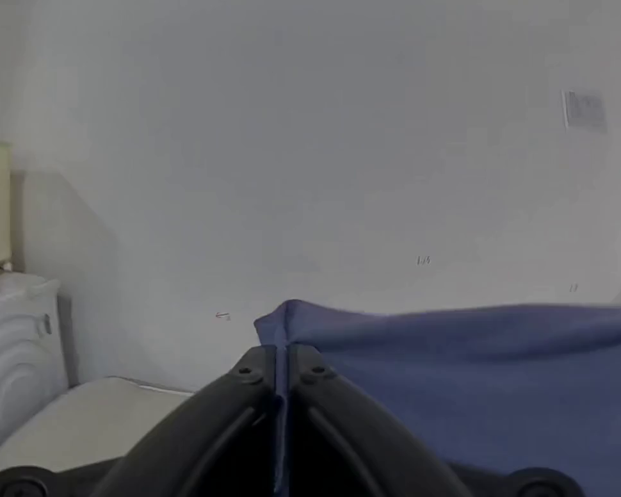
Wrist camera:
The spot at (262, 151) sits 43.9 inches from the camera.
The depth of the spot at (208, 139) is 44.0 inches.
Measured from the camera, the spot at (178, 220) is 45.7 inches away.
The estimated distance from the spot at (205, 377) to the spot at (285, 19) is 50.4 inches.
